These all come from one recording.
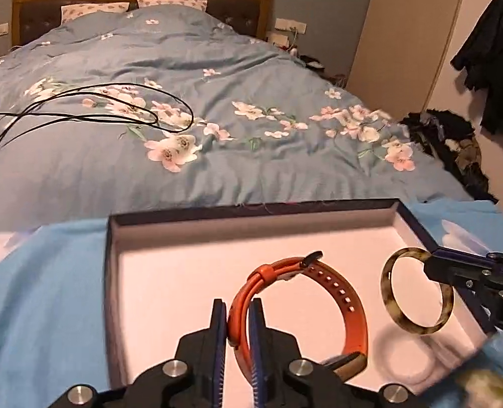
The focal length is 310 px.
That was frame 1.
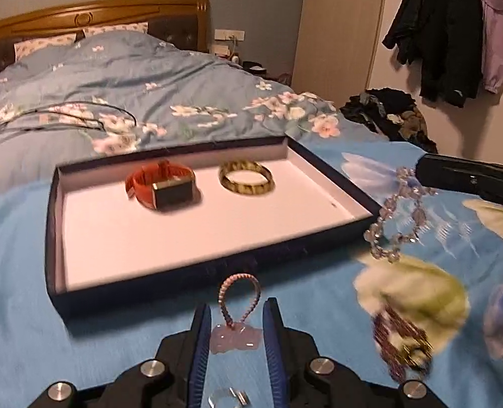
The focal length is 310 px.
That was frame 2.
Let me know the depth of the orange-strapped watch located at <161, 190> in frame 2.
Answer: 28.3 cm.
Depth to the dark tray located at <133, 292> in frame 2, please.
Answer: 18.8 cm.
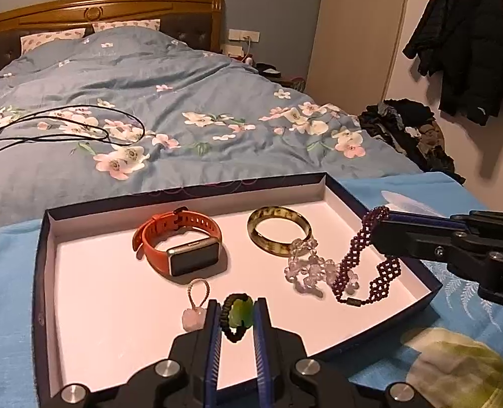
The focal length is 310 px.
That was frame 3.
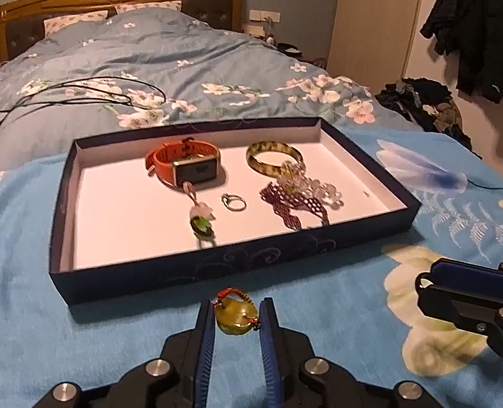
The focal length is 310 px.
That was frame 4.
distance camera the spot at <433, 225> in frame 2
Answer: 33.8 cm.
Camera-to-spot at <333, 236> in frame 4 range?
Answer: 22.2 cm.
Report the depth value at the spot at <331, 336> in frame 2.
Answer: 19.8 cm.
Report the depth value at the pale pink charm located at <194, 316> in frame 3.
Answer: 19.1 cm.
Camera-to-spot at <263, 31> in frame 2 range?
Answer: 233.7 cm.
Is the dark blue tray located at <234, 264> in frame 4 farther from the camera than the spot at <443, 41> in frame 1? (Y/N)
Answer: N.
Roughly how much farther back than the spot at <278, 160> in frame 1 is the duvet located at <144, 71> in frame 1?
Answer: 19.9 cm.
